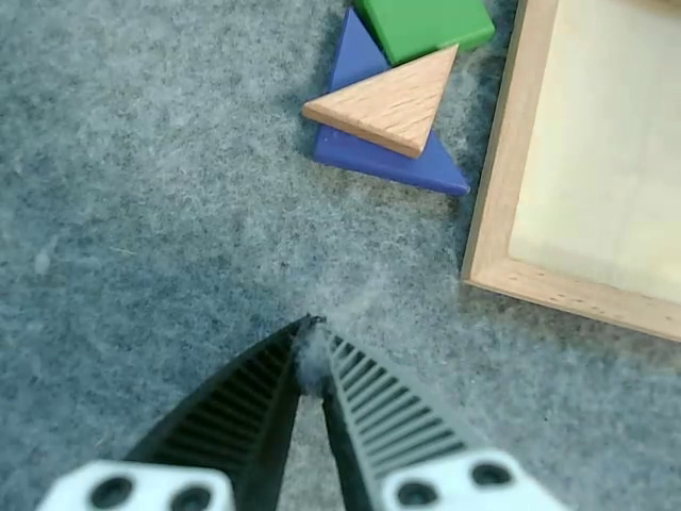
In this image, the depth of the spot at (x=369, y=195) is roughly 146 mm.
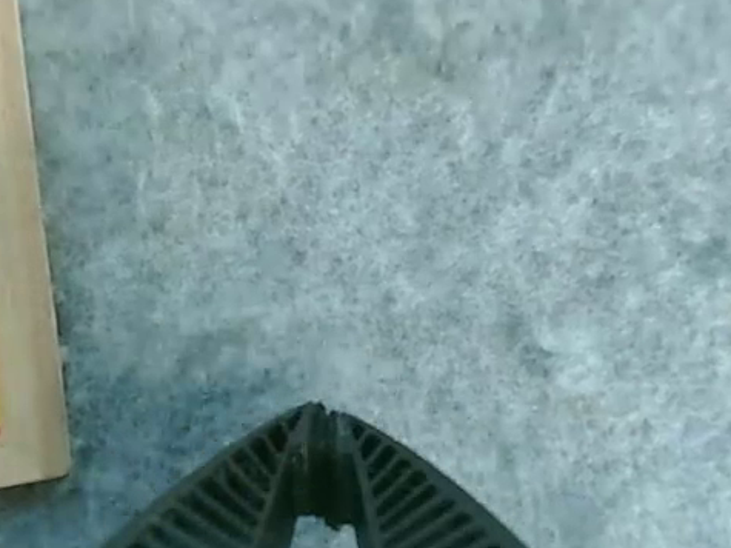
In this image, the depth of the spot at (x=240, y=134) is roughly 148 mm.
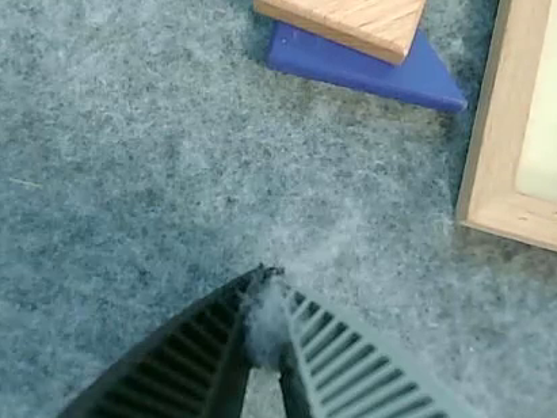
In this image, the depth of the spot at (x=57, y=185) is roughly 140 mm.
